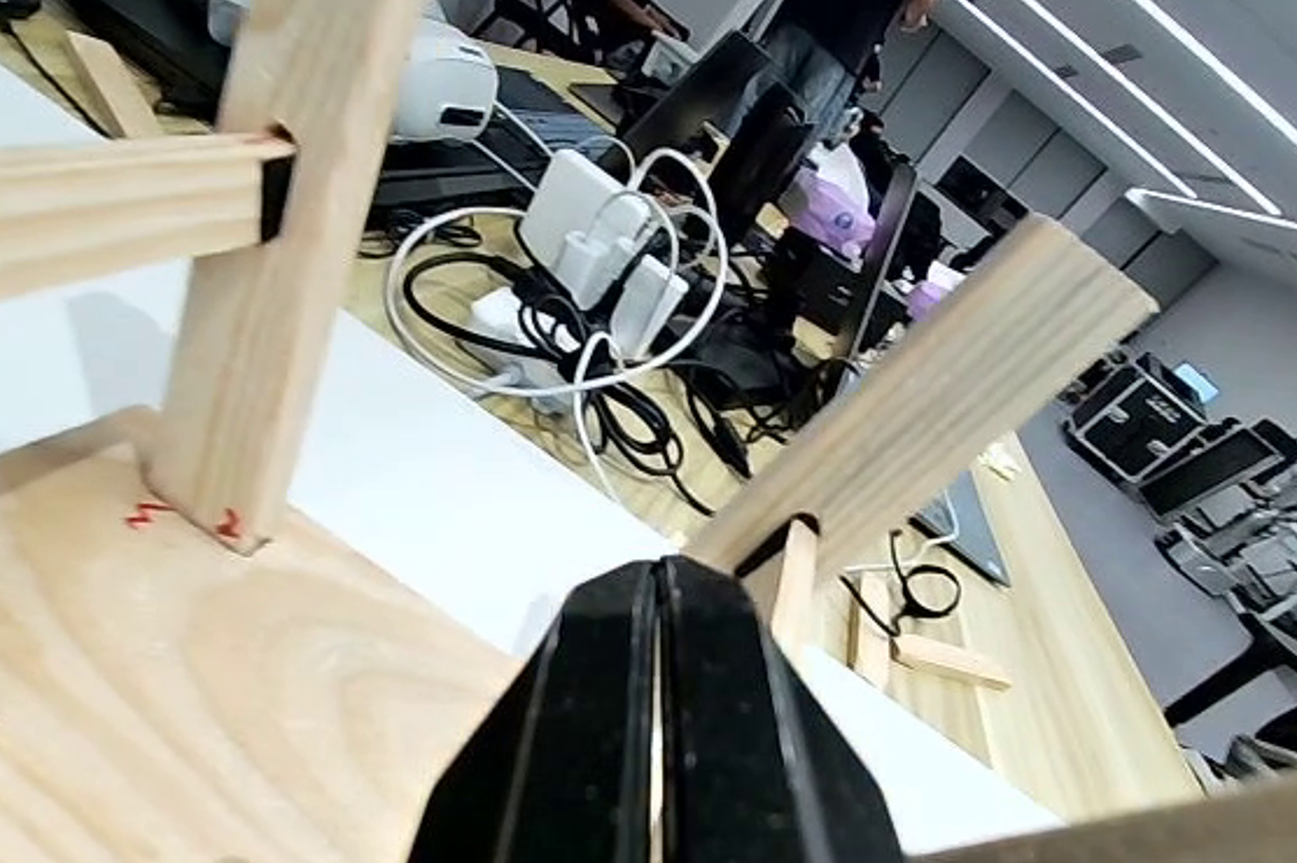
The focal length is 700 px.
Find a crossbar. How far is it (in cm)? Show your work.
Pixel: (54, 206)
Opposite edges: (96, 143), (105, 273)
Apparent size = √((105 - 96)² + (273 - 143)²) = 130 px
Real size ≈ 2.4 cm
Distance = focal length · real size / apparent size = 700 · 2.4 / 130 = 12.9 cm
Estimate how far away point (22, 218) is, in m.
0.12
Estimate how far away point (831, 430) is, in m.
0.23
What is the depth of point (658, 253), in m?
0.52
